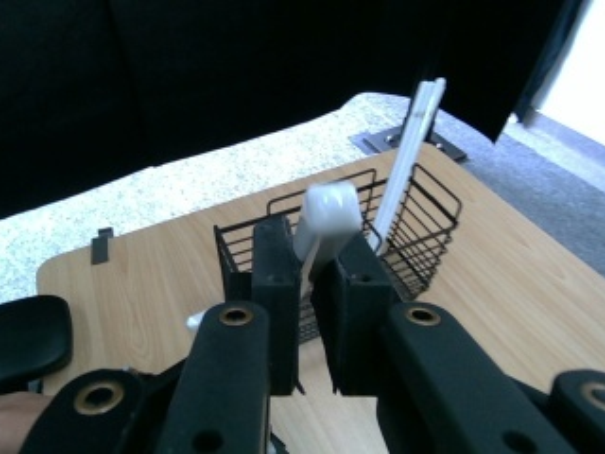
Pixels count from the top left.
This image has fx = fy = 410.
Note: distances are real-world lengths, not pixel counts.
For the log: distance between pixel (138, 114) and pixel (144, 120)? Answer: Somewhere around 2.3 cm.
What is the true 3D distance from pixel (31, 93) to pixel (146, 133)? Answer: About 32.8 cm apart.
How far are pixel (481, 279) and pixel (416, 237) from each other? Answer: Best guess: 8.5 cm.
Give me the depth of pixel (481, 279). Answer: About 48.8 cm.
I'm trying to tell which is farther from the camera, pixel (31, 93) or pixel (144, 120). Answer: That's pixel (144, 120).
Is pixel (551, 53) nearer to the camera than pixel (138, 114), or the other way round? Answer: Pixel (138, 114), by the look of it.
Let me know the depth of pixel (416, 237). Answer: Depth: 52.3 cm.
